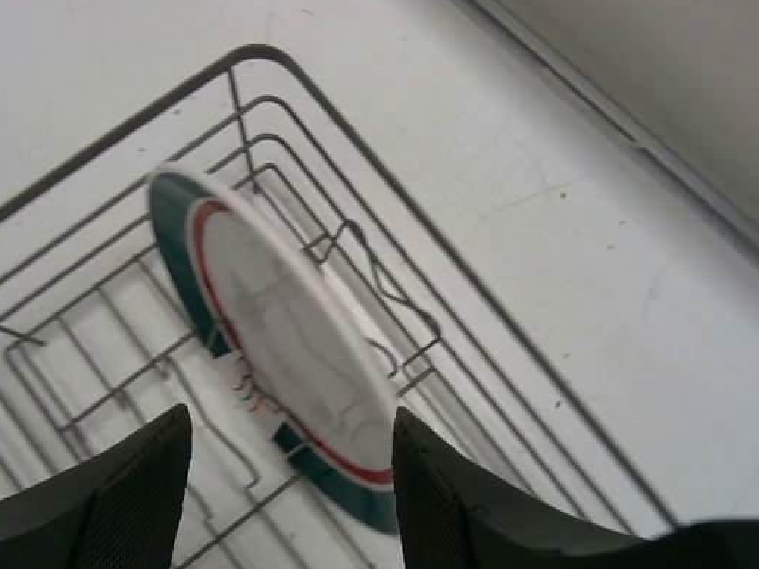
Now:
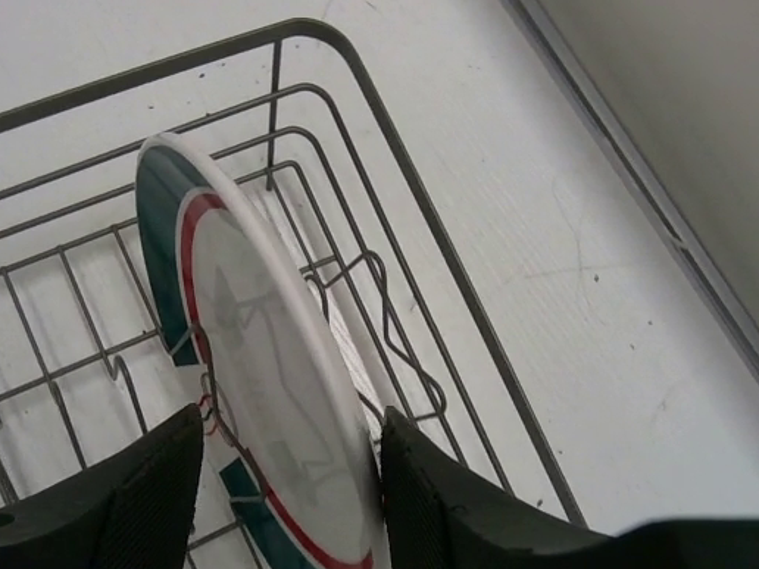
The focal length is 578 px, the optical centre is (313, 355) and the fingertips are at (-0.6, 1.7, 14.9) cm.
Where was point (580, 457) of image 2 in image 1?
[584, 357]
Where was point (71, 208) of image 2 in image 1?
[97, 249]
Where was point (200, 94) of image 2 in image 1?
[179, 128]
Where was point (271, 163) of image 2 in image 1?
[252, 170]
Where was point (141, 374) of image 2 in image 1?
[190, 371]
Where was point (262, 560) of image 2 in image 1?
[328, 503]
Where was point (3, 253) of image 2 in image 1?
[53, 300]
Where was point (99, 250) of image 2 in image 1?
[128, 279]
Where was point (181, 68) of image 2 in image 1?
[158, 111]
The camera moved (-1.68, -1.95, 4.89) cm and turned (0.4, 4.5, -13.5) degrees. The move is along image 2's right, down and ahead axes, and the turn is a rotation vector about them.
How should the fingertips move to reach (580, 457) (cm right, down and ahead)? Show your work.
Same point in image 1: (584, 357)
Lens distortion: small
Corrected for the turn = (584, 357) rotated by (-0.4, -4.5, 13.5) degrees = (523, 417)
Parallax in x = 523 − 580 = -57 px
Pixels from centre = 523 − 313 = 210 px
Depth = (focal length × move right − pixels from centre × move ahead) ÷ parallax = (578 × (-1.68) − 210 × 4.89) ÷ (-57) = (-971.04 − 1026.9) ÷ (-57) = -1997.94 ÷ (-57) = 35.1 cm
Right of the camera = (x − centre x) × depth ÷ focal length = (580 − 313) × 35.1 ÷ 578 = 16.2 cm
Down from the camera = (y − centre y) × depth ÷ focal length = (457 − 355) × 35.1 ÷ 578 = 6.2 cm
From the fingertips = (right, down, depth) − fingertips = (16.2, 6.2, 35.1) − (-0.6, 1.7, 14.9) = (16.8, 4.5, 20.2) cm
If I closed now, would that point be between the fingertips? no
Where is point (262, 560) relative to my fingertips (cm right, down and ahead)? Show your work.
Same point in image 1: (328, 503)
Lens distortion: small
Corrected for the turn = (328, 503) rotated by (-0.4, -4.5, 13.5) degrees = (247, 502)
Parallax in y = 502 − 560 = -58 px
Pixels from centre = 502 − 355 = 147 px
Depth = (focal length × move down − pixels from centre × move ahead) ÷ parallax = (578 × (-1.95) − 147 × 4.89) ÷ (-58) = (-1127.1 − 718.83) ÷ (-58) = -1845.93 ÷ (-58) = 31.8 cm
Right of the camera = (x − centre x) × depth ÷ focal length = (262 − 313) × 31.8 ÷ 578 = -2.8 cm
Down from the camera = (y − centre y) × depth ÷ focal length = (560 − 355) × 31.8 ÷ 578 = 11.3 cm
From the fingertips = (right, down, depth) − fingertips = (-2.8, 11.3, 31.8) − (-0.6, 1.7, 14.9) = (-2.2, 9.6, 16.9) cm
If I closed now, would that point be between the fingertips? no
